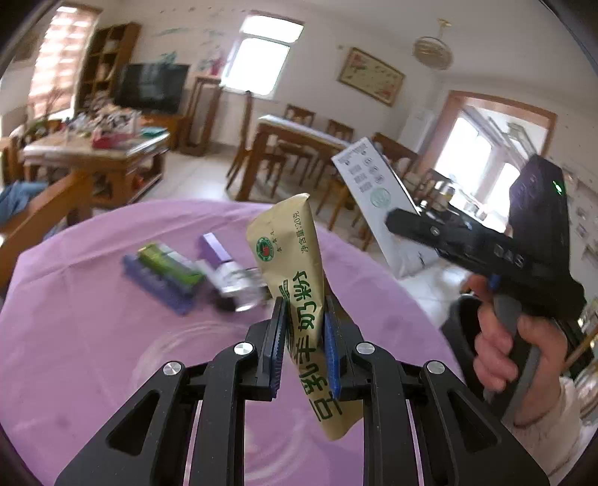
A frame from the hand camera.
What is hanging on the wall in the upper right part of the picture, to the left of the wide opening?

It is a framed picture in a wooden frame.

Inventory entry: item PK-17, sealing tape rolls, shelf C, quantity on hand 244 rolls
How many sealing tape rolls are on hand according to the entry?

244 rolls

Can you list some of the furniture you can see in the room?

Tables, wooden chairs, a bookshelf

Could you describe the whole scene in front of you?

My gripper is holding a tan sachet over a round table with a pinkish-purple cover, where a few small items are lying. On the right, a person's hand holds another black gripper, which has a white box in its jaws. Behind them is a bright room with wooden furniture, a television and windows.

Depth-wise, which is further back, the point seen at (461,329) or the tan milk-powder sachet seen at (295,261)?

I think the point seen at (461,329).

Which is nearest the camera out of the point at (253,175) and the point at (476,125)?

The point at (253,175), by the look of it.

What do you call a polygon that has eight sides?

A polygon with eight sides is called an octagon.

